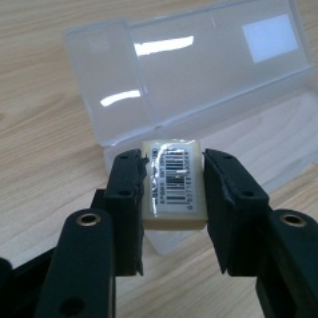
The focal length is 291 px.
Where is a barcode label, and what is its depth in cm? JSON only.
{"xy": [175, 185], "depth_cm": 10.1}
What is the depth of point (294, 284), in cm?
5.7
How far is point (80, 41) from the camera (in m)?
0.172
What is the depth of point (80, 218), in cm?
7.2
